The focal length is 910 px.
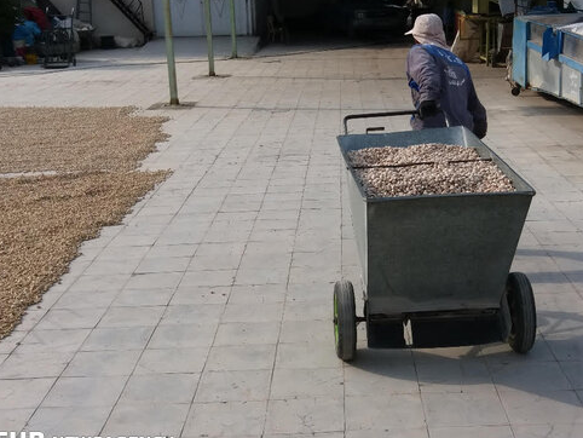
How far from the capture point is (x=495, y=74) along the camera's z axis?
1795cm

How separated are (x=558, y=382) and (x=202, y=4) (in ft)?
83.2

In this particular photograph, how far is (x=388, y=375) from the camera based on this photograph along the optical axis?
4.96 meters

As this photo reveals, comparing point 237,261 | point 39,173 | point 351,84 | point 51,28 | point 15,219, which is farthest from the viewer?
point 51,28

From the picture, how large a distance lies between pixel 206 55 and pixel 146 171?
49.1 ft

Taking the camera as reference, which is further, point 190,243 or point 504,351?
point 190,243

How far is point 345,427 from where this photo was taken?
14.5ft

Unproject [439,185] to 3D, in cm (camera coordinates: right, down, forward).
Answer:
(78, -18, 480)

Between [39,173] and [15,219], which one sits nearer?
[15,219]

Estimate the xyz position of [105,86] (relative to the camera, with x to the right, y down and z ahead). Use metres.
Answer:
(-3.80, -2.71, 18.80)

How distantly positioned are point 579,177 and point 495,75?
9.02m

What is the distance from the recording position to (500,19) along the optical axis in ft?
60.3

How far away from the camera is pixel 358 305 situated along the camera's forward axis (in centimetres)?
594

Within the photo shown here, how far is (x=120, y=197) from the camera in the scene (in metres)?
9.04

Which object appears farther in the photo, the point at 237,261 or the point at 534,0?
the point at 534,0

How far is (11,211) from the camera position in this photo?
28.2 feet

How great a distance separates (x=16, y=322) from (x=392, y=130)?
22.7ft

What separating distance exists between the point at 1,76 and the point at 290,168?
13.4m

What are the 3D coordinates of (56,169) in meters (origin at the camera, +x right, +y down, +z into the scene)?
(-2.68, -0.56, 10.49)

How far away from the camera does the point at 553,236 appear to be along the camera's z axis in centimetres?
724

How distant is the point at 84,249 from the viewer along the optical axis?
24.6 feet

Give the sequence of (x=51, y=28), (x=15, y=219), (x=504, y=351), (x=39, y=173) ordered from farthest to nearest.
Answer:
(x=51, y=28) → (x=39, y=173) → (x=15, y=219) → (x=504, y=351)

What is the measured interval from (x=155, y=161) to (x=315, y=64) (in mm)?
11451
